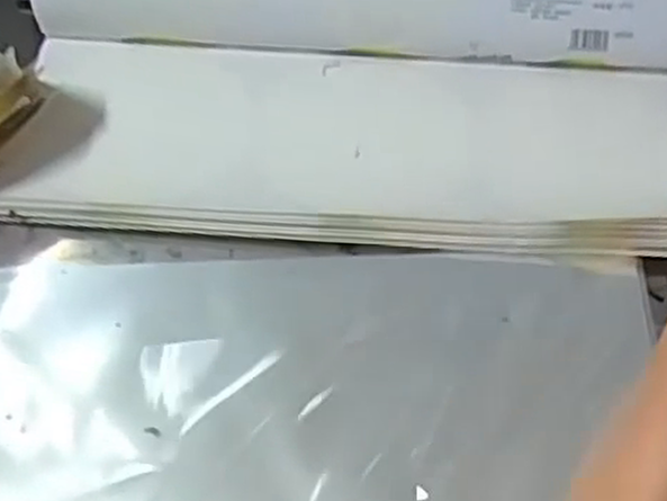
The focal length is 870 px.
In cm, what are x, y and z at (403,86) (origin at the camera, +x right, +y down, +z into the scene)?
(5.6, -12.7, 68.7)

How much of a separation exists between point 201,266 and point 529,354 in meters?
0.22

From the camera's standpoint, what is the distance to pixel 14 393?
555mm

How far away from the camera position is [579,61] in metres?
0.67

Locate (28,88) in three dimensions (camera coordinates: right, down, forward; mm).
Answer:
(-209, -111, 647)

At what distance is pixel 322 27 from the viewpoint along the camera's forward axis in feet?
2.31

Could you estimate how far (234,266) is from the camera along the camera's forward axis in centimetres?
58.2

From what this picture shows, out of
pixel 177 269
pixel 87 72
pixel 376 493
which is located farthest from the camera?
pixel 87 72

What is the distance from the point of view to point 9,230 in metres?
0.62

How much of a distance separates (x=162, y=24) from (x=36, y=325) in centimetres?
26.5

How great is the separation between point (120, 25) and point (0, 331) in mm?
265

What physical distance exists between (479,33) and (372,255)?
206 mm

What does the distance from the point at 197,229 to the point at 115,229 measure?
0.05 m

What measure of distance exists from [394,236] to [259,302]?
9.9 cm

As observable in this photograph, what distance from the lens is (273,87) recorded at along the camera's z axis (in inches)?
27.30

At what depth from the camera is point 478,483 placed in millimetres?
518

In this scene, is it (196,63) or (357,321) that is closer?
(357,321)

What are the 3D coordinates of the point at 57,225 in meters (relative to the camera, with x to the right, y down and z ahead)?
(-0.182, -0.015, 0.610)

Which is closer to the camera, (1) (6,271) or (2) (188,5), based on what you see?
(1) (6,271)

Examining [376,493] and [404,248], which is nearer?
[376,493]

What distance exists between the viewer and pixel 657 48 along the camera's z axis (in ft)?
2.15

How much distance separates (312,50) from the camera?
694mm

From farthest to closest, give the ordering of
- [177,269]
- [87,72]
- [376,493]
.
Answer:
1. [87,72]
2. [177,269]
3. [376,493]
